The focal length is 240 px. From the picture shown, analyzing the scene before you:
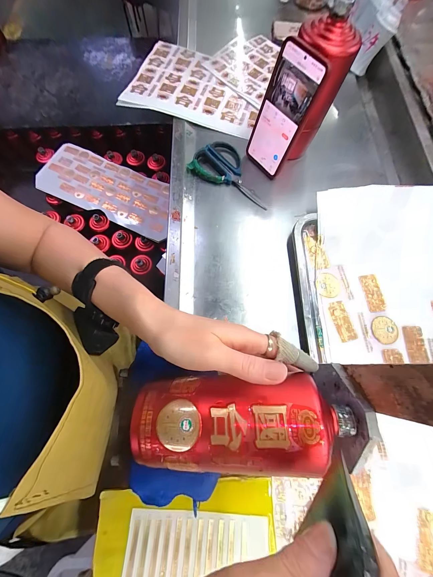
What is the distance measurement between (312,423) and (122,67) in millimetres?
1505

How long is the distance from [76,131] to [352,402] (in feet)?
4.313

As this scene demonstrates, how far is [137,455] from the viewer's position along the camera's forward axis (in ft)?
0.704

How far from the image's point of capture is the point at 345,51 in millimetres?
317

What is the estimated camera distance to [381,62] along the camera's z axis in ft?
1.865

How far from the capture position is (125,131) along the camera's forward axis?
100.5 centimetres

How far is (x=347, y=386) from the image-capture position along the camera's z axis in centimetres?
22.6

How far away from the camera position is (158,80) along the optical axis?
48.7 centimetres

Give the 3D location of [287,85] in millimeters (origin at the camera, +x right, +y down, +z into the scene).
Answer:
(103, -294, 342)

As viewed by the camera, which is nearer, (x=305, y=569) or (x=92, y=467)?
(x=305, y=569)

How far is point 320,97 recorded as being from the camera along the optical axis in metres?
0.337

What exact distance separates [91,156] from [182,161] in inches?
28.28

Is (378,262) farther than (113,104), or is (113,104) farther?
(113,104)

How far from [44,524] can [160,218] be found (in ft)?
2.607

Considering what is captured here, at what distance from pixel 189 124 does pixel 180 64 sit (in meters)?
0.178

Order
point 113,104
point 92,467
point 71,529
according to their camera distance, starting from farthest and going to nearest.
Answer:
1. point 113,104
2. point 71,529
3. point 92,467

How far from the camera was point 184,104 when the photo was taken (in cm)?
47.5

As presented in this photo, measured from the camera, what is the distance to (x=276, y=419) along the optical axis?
18.9cm

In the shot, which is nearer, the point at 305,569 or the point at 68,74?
the point at 305,569

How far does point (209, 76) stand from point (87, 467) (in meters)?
0.699

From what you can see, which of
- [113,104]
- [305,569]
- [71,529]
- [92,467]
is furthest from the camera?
[113,104]

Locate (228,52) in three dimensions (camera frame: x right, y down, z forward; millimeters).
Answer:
(29, -559, 558)

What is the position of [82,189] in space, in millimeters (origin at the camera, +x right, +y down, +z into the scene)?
(-511, -379, 898)
